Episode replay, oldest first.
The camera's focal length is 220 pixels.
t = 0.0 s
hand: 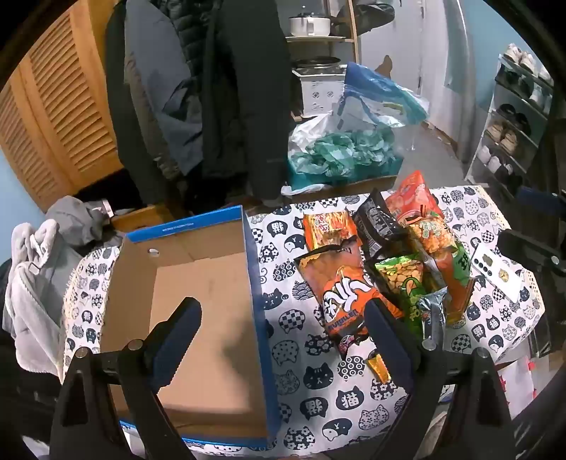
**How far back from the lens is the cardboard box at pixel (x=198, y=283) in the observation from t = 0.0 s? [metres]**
~0.367m

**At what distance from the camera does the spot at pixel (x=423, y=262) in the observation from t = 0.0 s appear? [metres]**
~0.270m

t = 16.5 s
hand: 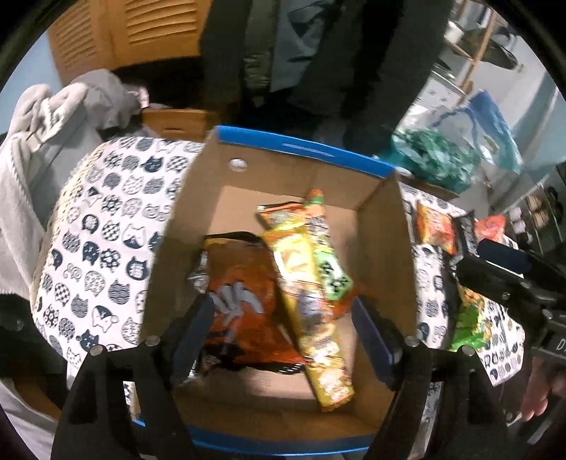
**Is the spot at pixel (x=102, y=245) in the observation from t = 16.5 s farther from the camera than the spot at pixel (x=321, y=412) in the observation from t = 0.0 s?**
yes

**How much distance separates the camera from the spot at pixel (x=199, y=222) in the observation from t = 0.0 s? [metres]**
~0.318m

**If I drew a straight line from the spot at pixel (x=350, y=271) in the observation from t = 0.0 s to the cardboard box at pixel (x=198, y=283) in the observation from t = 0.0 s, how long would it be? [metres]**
~0.261m

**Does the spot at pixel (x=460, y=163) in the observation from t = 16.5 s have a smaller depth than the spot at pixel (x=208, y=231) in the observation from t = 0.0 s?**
no

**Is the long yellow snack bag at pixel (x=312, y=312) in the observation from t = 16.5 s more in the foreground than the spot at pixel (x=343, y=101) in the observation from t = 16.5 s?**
yes

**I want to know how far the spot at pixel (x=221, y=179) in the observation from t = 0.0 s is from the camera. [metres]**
~0.617m

